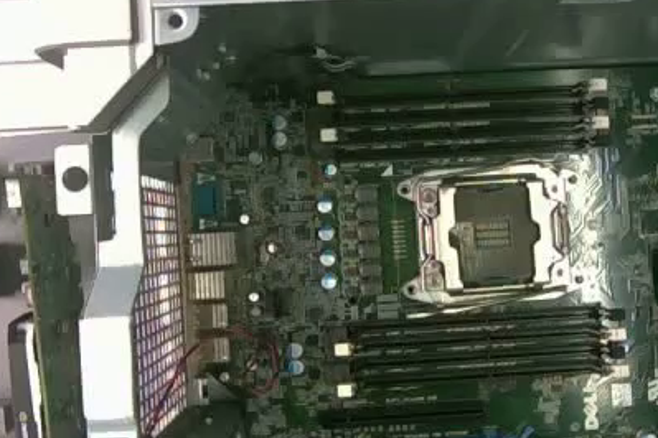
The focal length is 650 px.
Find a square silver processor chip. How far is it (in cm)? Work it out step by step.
Position in the image: (492, 223)
Endpoints: (420, 237), (568, 229)
Size in pixels = sqrt((568 - 420)^2 + (237 - 229)^2) = 148 px
Actual size: about 8.3 cm
Distance from the camera = focal length * actual size / size in pixels = 650 * 8.3 / 148 = 36.5 cm
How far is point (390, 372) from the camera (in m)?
0.359
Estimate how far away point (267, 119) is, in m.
0.362
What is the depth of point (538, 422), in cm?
36.2
